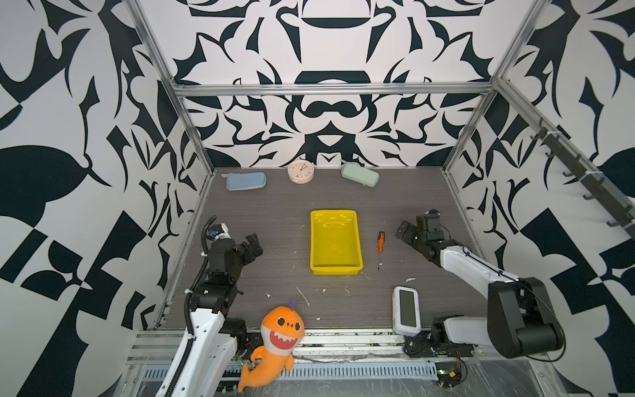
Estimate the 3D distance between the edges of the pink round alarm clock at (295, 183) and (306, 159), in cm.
13.6
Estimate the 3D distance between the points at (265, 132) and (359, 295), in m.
0.781
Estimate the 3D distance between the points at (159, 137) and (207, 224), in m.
0.556
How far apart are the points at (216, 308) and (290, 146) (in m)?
0.813
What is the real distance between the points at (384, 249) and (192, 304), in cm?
67.4
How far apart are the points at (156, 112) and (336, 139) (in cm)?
70.9
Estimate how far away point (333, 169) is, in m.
1.240
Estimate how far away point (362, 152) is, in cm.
121.8
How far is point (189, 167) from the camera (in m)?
1.108
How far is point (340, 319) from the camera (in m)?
0.801
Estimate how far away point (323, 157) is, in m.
1.234
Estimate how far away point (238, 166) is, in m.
1.277
